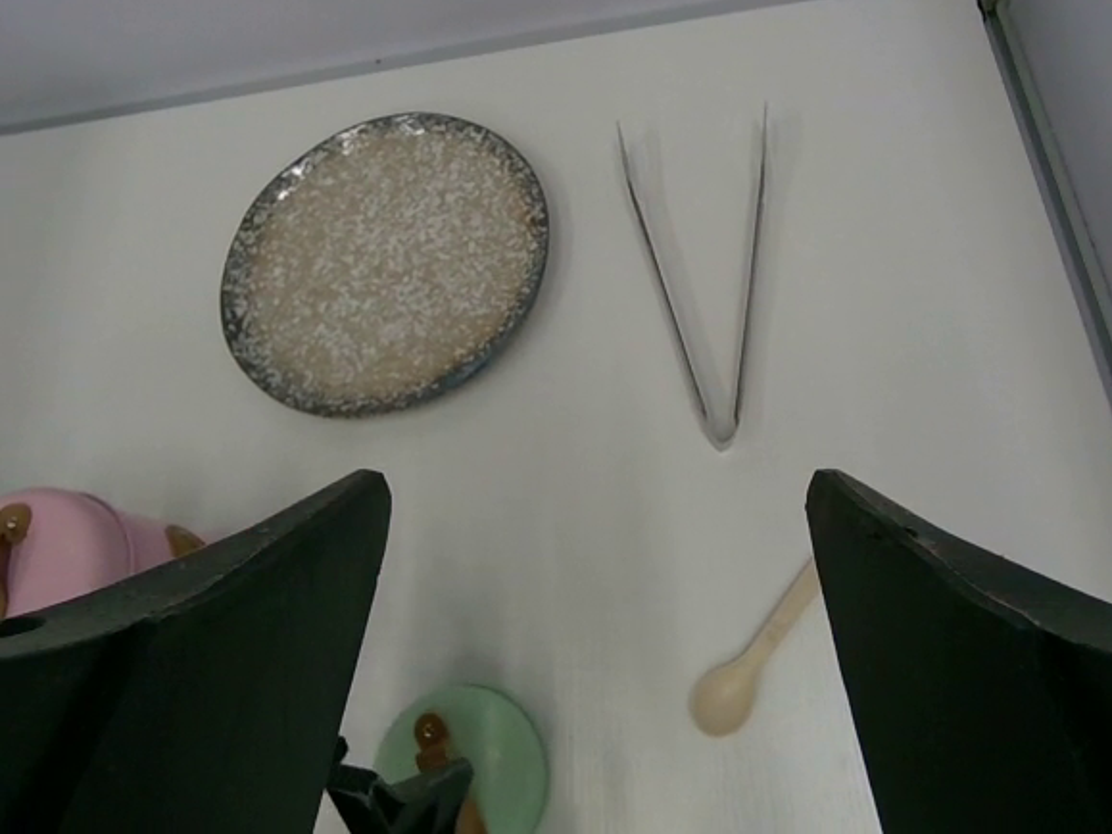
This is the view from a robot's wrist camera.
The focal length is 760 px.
[request] Suppose the speckled grey round plate located at (386, 262) gets bumped rightward in the photo. Does that move it toward the centre?
A) no
B) yes
[reply] B
[request] Which way should the camera turn, left or right, for the speckled grey round plate located at (386, 262) to still be visible after whatever is at the centre of the current view has left the frame?
A) right
B) left
[reply] B
